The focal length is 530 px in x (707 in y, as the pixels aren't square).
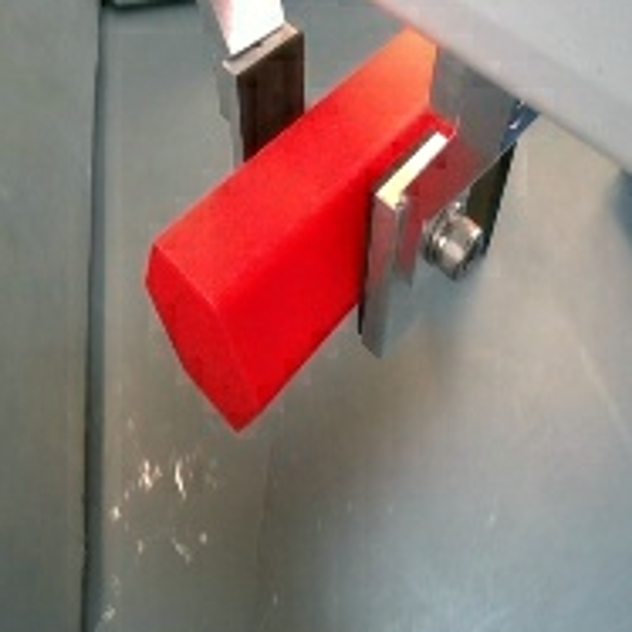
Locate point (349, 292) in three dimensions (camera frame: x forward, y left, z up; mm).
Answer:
(140, -9, 5)

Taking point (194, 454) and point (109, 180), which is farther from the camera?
point (109, 180)

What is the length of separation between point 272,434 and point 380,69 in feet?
0.45

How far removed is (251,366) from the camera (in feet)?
0.40

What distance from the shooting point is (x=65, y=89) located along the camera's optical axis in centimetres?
35.3

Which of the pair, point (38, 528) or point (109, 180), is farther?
point (109, 180)

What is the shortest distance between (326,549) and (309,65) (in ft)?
0.96

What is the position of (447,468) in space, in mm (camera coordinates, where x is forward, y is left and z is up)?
(239, -60, -52)

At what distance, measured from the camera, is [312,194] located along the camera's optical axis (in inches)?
5.05

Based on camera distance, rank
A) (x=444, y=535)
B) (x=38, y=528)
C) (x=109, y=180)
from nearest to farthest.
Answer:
(x=38, y=528) < (x=444, y=535) < (x=109, y=180)

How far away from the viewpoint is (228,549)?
218mm

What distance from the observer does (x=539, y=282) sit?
30.1cm

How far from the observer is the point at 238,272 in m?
0.12

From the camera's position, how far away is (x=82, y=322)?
26.6cm

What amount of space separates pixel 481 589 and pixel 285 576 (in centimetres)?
8.0

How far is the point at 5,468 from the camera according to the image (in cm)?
19.9

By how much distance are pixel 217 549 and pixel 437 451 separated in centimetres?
10.5

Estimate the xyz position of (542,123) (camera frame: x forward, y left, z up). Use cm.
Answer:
(38.1, -16.0, 10.2)

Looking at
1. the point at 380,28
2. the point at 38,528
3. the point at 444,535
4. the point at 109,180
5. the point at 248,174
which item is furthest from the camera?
the point at 380,28

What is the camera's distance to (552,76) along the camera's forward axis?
67mm

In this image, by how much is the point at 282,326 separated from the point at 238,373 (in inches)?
0.54

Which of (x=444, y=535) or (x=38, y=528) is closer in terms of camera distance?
(x=38, y=528)

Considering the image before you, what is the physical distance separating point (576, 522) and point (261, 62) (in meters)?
0.19
